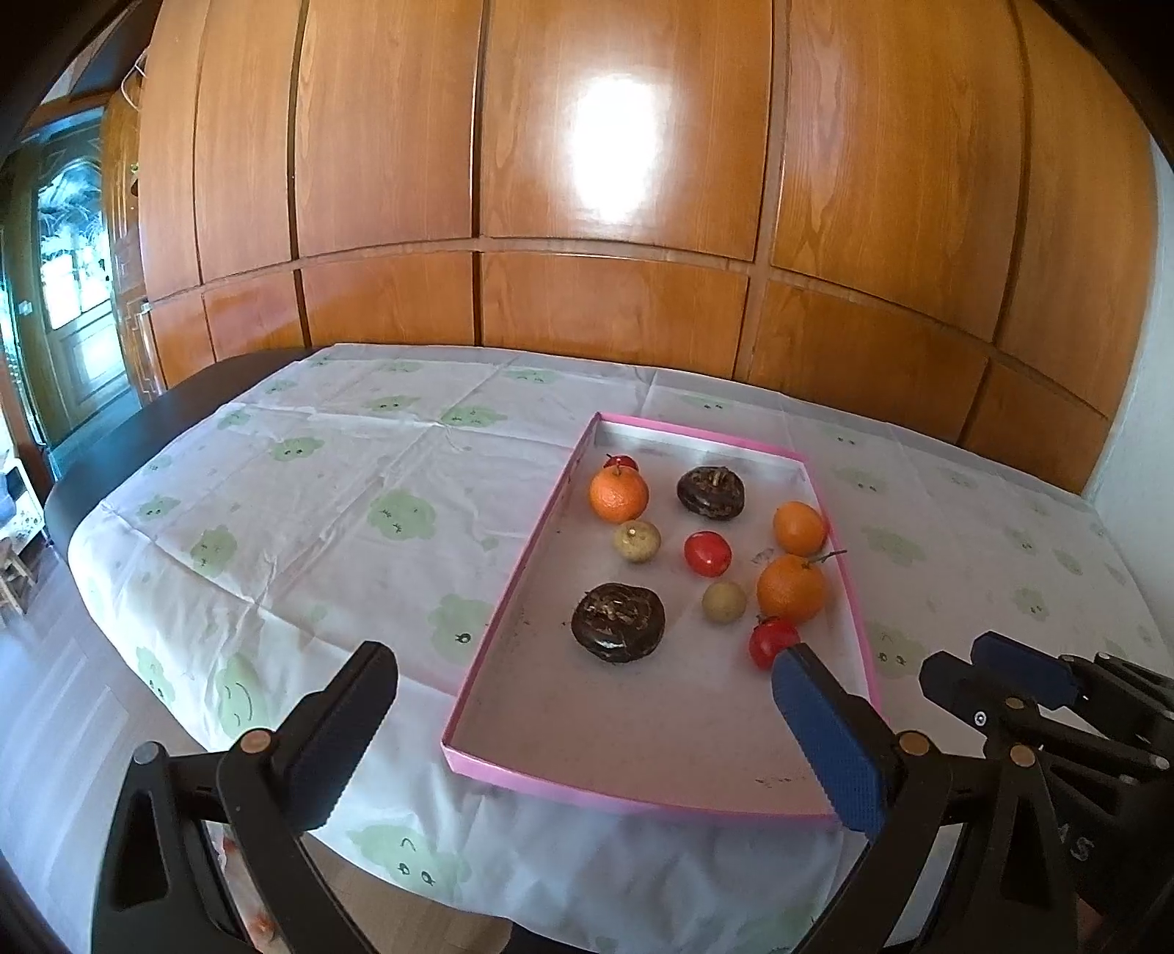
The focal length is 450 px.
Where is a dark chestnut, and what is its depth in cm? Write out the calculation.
Pixel: (617, 621)
Edge pixels: (573, 614), (663, 632)
Span in pixels = √((663 - 573)² + (632 - 614)²) = 92 px
Actual span ≈ 4.5 cm
Depth = focal length × actual span / span in pixels = 450 × 4.5 / 92 = 22.0 cm
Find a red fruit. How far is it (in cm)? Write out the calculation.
Pixel: (706, 551)
Edge pixels: (690, 536), (724, 571)
Span in pixels = √((724 - 690)² + (571 - 536)²) = 49 px
Actual span ≈ 3.0 cm
Depth = focal length × actual span / span in pixels = 450 × 3.0 / 49 = 27.6 cm
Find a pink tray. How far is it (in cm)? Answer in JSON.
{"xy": [679, 730], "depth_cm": 18.8}
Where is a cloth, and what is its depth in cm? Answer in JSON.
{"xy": [368, 494], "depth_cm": 32.4}
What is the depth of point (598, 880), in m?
0.136
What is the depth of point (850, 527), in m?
0.329
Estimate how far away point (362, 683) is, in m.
0.084
